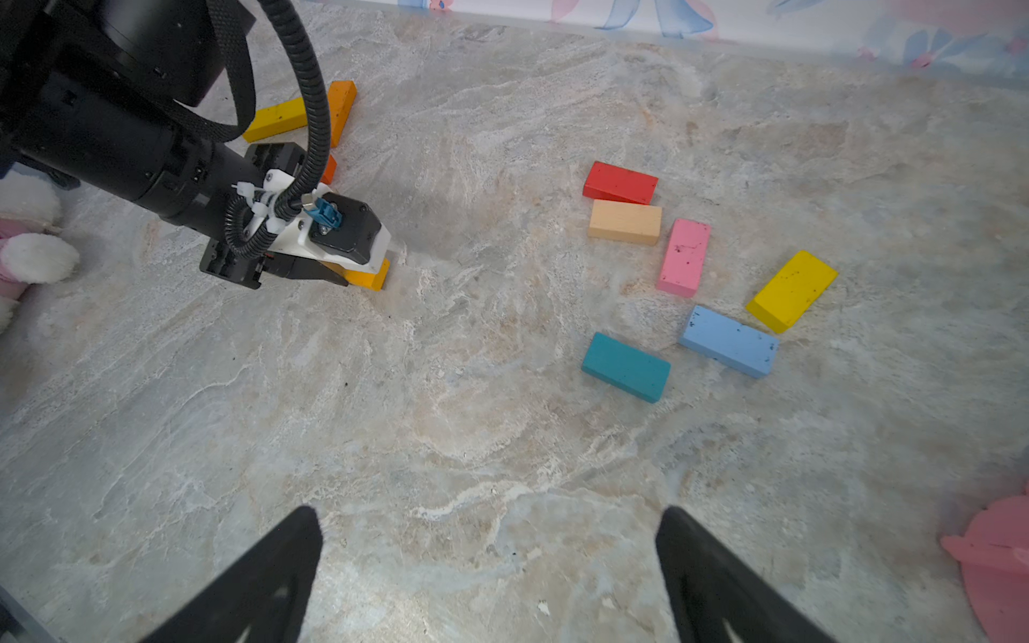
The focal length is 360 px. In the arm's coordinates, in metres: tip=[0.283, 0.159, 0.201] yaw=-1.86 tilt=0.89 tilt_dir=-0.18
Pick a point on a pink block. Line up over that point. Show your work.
Pink block: pixel (687, 242)
Going straight down, the gripper lands at: (528, 506)
Offset right in the image ~ 0.143 m
Offset up in the image ~ 0.191 m
Image right, in the arm's axes = (cos(yaw), sin(yaw)) = (cos(-1.86), sin(-1.86)) = (-0.285, -0.958)
Image up, in the arm's axes = (-sin(yaw), cos(yaw)) = (0.958, -0.285)
Move = offset right * image right + offset up * image up = 0.143 * (-0.285, -0.958) + 0.191 * (0.958, -0.285) = (0.142, -0.191) m
Goal = tip + move = (0.283, 0.159) + (0.142, -0.191) = (0.425, -0.032) m
Length of the move = sqrt(0.142**2 + (-0.191)**2) = 0.238 m
Lined up before moving (within 0.02 m)? 0.238 >= 0.02, so no
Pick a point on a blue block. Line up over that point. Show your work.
Blue block: pixel (616, 363)
Going straight down, the gripper lands at: (528, 506)
Offset right in the image ~ 0.072 m
Offset up in the image ~ 0.094 m
Image right, in the arm's axes = (cos(yaw), sin(yaw)) = (cos(-1.86), sin(-1.86)) = (-0.285, -0.958)
Image up, in the arm's axes = (-sin(yaw), cos(yaw)) = (0.958, -0.285)
Move = offset right * image right + offset up * image up = 0.072 * (-0.285, -0.958) + 0.094 * (0.958, -0.285) = (0.070, -0.096) m
Goal = tip + move = (0.283, 0.159) + (0.070, -0.096) = (0.353, 0.063) m
Length of the move = sqrt(0.070**2 + (-0.096)**2) = 0.119 m
Lined up before moving (within 0.02 m)? 0.119 >= 0.02, so no
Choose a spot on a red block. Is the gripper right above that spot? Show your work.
Red block: pixel (612, 184)
Going straight down, the gripper lands at: (528, 506)
Offset right in the image ~ 0.088 m
Offset up in the image ~ 0.256 m
Image right, in the arm's axes = (cos(yaw), sin(yaw)) = (cos(-1.86), sin(-1.86)) = (-0.285, -0.958)
Image up, in the arm's axes = (-sin(yaw), cos(yaw)) = (0.958, -0.285)
Move = offset right * image right + offset up * image up = 0.088 * (-0.285, -0.958) + 0.256 * (0.958, -0.285) = (0.220, -0.157) m
Goal = tip + move = (0.283, 0.159) + (0.220, -0.157) = (0.503, 0.002) m
Length of the move = sqrt(0.220**2 + (-0.157)**2) = 0.270 m
Lined up (within 0.02 m)? 0.270 >= 0.02, so no
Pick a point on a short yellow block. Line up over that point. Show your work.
Short yellow block: pixel (805, 275)
Going straight down, the gripper lands at: (528, 506)
Offset right in the image ~ 0.222 m
Offset up in the image ~ 0.154 m
Image right, in the arm's axes = (cos(yaw), sin(yaw)) = (cos(-1.86), sin(-1.86)) = (-0.285, -0.958)
Image up, in the arm's axes = (-sin(yaw), cos(yaw)) = (0.958, -0.285)
Move = offset right * image right + offset up * image up = 0.222 * (-0.285, -0.958) + 0.154 * (0.958, -0.285) = (0.084, -0.257) m
Goal = tip + move = (0.283, 0.159) + (0.084, -0.257) = (0.367, -0.098) m
Length of the move = sqrt(0.084**2 + (-0.257)**2) = 0.270 m
Lined up before moving (within 0.02 m)? 0.270 >= 0.02, so no
